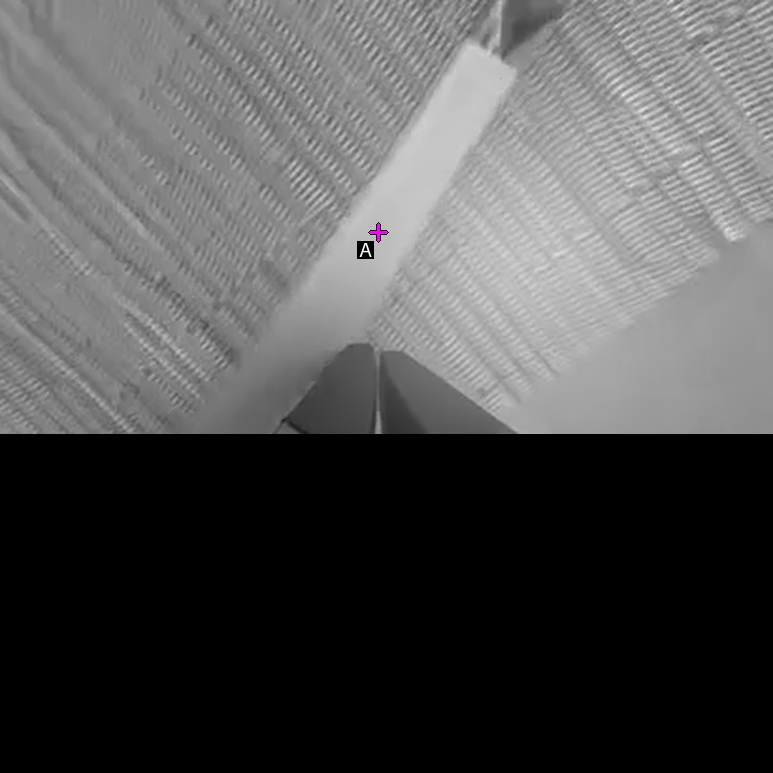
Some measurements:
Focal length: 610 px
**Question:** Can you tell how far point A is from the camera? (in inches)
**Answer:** 4.2 inches.

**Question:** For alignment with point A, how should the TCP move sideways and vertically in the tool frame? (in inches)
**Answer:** Left 0.0 inches, up 1.0 inches.

